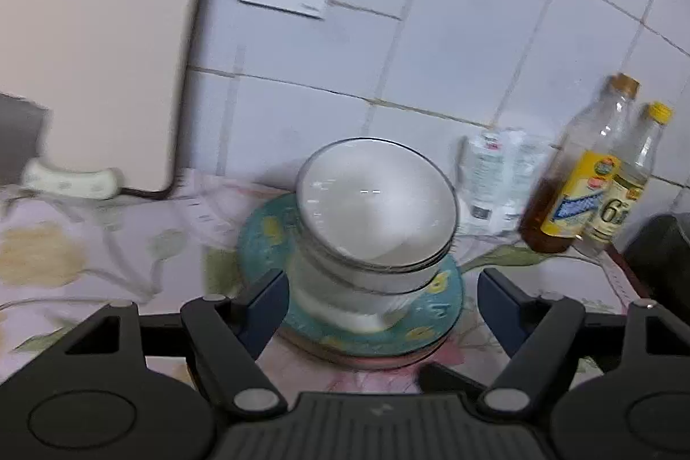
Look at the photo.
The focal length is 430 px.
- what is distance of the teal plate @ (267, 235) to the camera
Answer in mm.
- around 373 millimetres
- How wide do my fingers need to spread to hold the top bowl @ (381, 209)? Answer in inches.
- around 4.7 inches
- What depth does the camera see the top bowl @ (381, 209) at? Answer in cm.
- around 31.7 centimetres
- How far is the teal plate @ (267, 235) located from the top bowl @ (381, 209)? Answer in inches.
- around 4.7 inches
